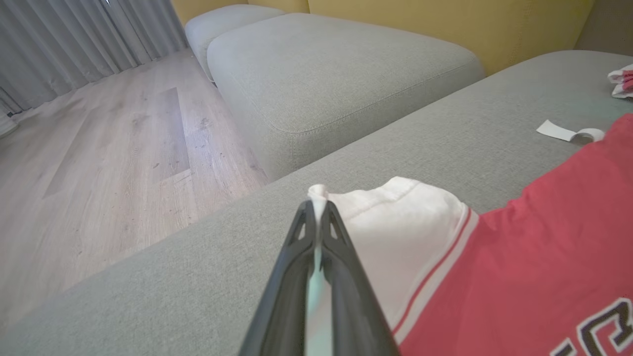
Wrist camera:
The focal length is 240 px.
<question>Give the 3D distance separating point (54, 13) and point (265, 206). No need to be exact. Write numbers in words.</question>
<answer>three thousand five hundred five millimetres</answer>
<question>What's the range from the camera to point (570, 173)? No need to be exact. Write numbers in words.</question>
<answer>two hundred three millimetres</answer>
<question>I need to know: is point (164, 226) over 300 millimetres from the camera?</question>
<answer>yes</answer>
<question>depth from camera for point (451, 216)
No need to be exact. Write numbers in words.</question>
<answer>one hundred sixty millimetres</answer>
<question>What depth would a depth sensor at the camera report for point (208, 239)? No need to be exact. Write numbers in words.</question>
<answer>two hundred sixty-eight millimetres</answer>
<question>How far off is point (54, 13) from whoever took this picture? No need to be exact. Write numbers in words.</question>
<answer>two thousand one hundred sixteen millimetres</answer>
